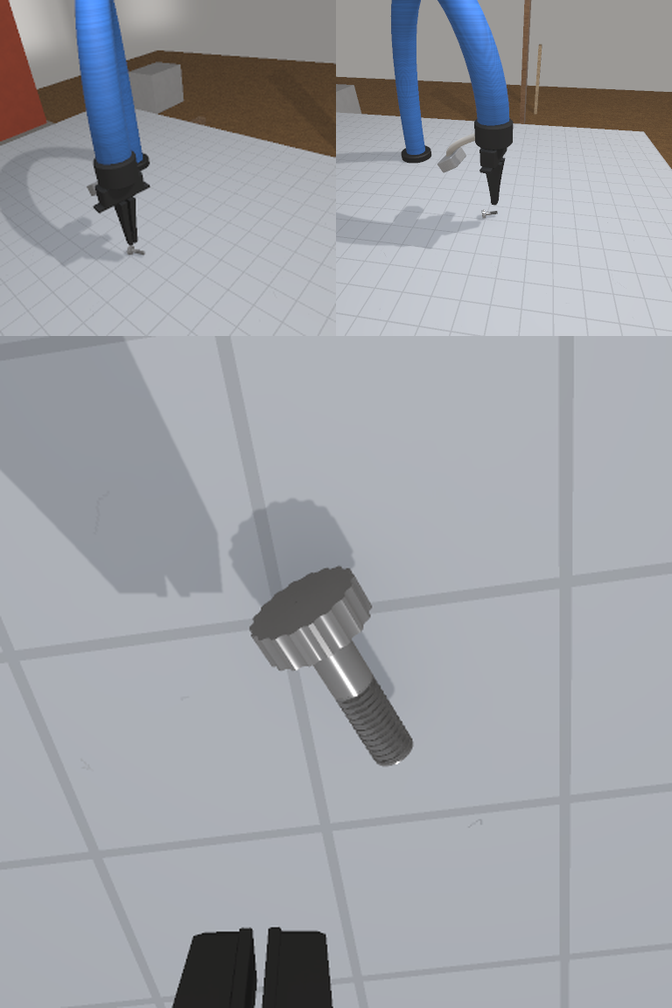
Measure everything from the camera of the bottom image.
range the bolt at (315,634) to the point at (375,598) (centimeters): 2.2
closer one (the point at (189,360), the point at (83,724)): point at (189,360)
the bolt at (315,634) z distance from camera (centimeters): 11.8
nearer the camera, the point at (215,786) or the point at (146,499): point at (146,499)
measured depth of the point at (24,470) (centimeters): 12.4
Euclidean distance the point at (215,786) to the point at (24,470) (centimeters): 6.9
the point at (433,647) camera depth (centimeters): 14.2
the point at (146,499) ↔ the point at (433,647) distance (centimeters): 5.5
